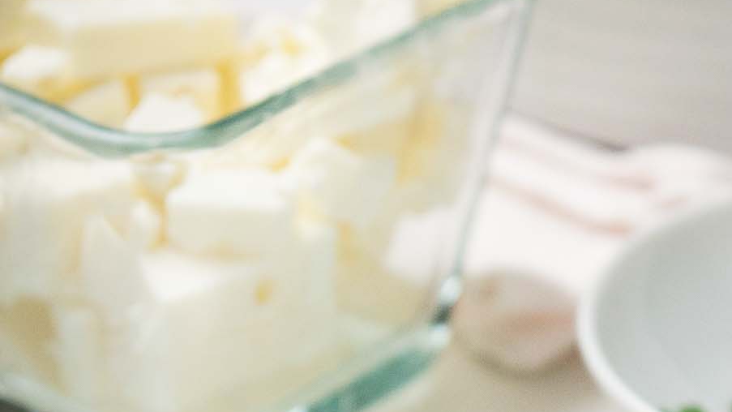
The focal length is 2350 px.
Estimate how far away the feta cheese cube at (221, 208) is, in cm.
37.2
